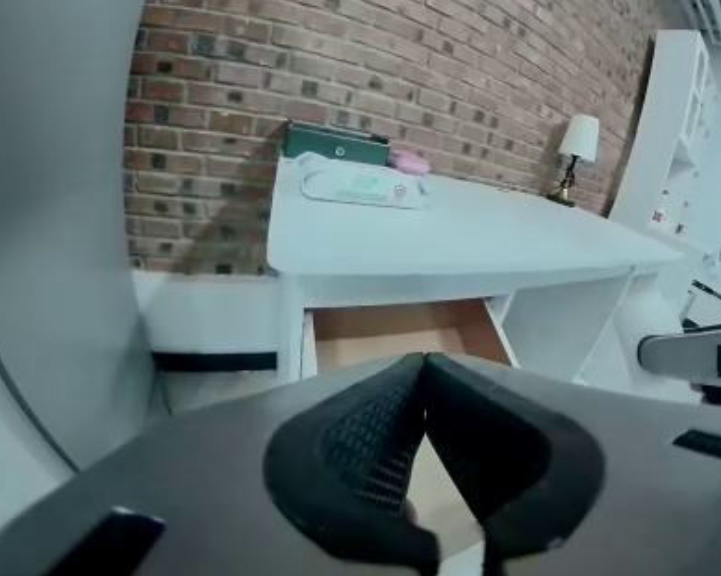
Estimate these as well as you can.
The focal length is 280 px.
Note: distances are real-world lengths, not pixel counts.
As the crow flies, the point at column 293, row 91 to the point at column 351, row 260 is 64.5 cm.
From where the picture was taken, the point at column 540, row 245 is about 36.6 cm away.
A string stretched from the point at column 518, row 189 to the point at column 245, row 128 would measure 105.0 cm.
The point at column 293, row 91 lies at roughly 62.5 cm from the camera.
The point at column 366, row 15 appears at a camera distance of 53.5 cm.
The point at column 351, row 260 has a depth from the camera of 23.4 cm.
